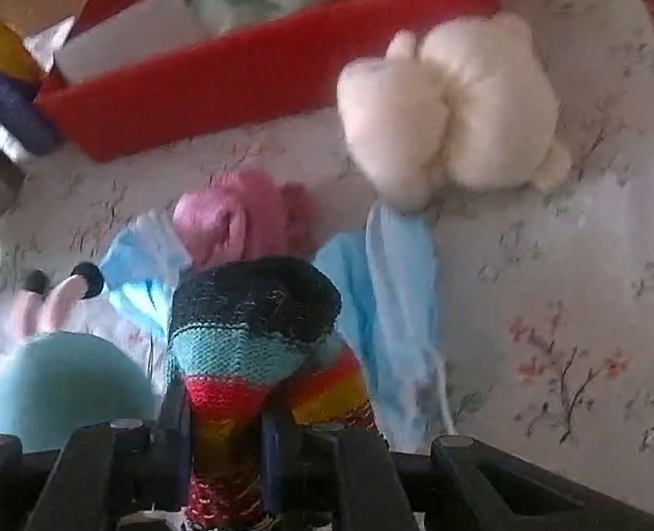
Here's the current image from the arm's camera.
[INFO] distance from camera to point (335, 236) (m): 0.26
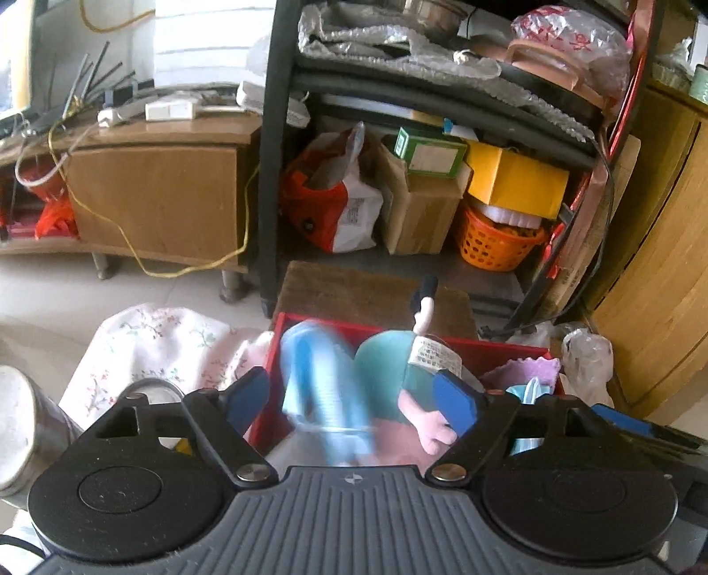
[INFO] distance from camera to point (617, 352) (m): 0.57
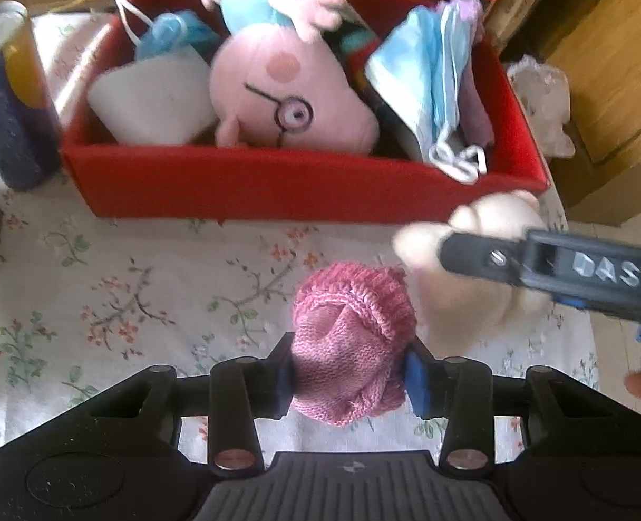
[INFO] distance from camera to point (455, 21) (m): 0.21
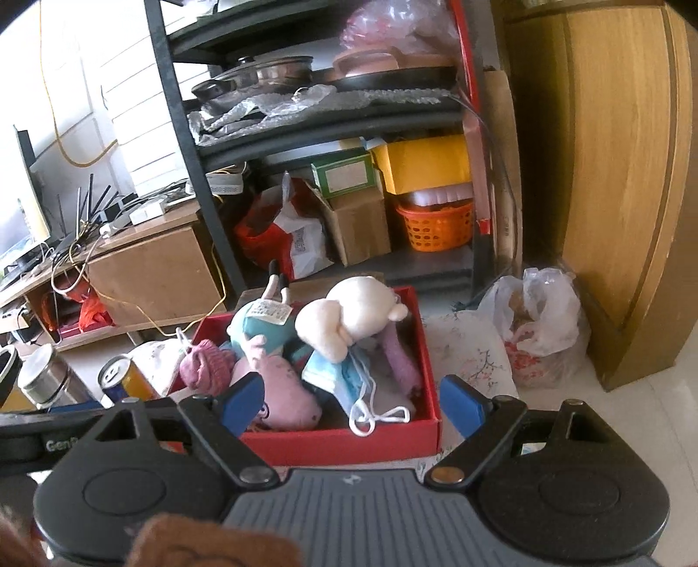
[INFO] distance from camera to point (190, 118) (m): 0.48
